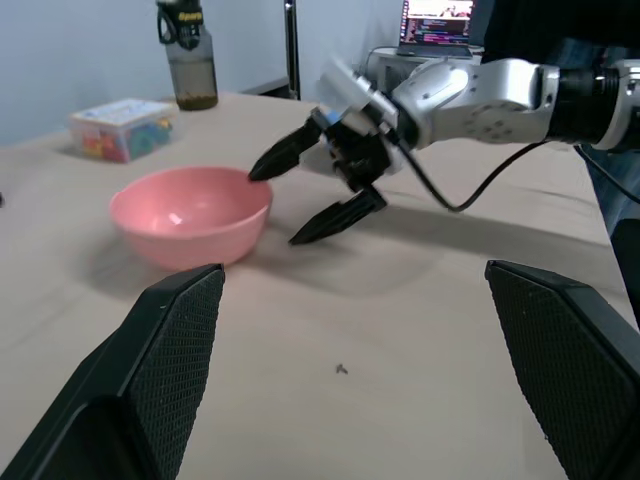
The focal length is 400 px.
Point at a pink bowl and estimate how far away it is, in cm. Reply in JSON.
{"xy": [192, 217], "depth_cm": 39.8}
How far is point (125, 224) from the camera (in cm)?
30.7
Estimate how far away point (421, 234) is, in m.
0.385
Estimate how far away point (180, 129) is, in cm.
65.9
